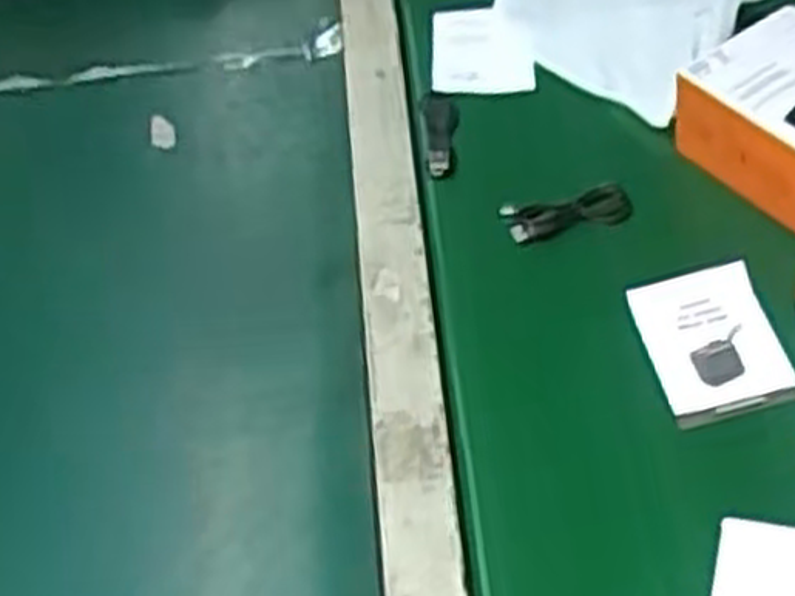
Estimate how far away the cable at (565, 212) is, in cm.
74.2
